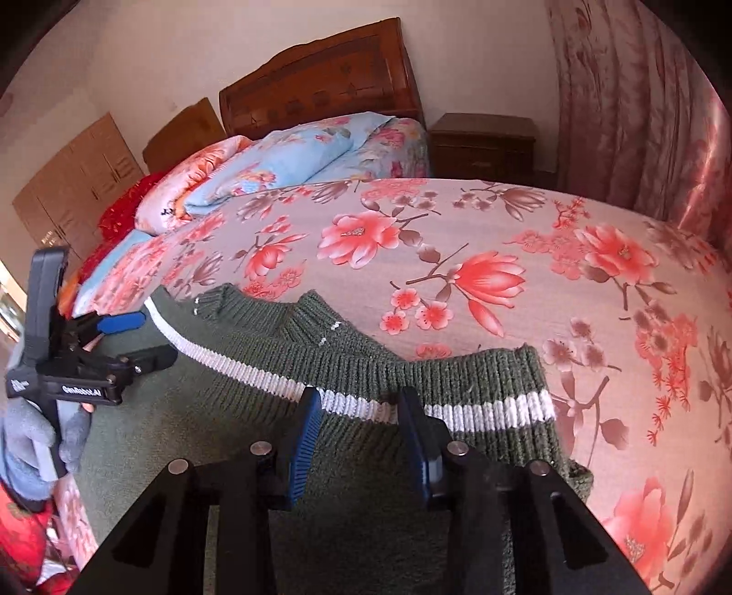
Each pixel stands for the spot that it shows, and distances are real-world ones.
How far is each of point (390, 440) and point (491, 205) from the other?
21.6cm

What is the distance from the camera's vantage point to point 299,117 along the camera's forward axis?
4.581 feet

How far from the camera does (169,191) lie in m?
0.955

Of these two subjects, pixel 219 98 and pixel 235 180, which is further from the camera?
pixel 219 98

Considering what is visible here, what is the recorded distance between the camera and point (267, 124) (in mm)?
1518

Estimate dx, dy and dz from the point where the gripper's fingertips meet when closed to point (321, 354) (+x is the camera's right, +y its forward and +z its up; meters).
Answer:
(-0.021, 0.017, 0.018)

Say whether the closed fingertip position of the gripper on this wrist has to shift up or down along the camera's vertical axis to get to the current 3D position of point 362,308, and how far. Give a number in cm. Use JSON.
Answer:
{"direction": "up", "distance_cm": 4.4}

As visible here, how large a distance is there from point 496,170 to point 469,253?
111.5 centimetres

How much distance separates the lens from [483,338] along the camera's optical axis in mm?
150

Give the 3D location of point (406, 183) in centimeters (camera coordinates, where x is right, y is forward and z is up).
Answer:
(5.1, 28.1, 14.9)

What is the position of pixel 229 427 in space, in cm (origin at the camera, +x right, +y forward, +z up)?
(-7.5, 14.1, -6.2)

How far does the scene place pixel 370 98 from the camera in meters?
1.152

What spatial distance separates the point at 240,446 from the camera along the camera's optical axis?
132 mm

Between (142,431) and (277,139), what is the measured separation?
1.201 meters

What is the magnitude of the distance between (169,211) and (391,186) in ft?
3.765

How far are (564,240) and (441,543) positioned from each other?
221mm

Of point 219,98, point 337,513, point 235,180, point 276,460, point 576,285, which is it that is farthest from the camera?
point 219,98

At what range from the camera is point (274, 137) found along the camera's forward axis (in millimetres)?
1023

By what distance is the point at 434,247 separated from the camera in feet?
0.676

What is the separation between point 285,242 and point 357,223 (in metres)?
0.076

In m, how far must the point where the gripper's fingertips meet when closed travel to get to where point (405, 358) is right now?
0.040

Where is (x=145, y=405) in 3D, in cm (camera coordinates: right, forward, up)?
(-17.4, 17.2, -7.0)

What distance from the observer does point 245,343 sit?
0.554 feet

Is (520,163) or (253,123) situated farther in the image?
(253,123)

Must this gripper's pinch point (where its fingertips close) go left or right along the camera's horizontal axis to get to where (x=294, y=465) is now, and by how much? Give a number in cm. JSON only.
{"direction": "left", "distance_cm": 2.1}

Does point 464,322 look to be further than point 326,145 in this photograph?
No

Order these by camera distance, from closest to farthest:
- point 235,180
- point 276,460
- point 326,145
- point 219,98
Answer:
point 276,460 < point 235,180 < point 326,145 < point 219,98
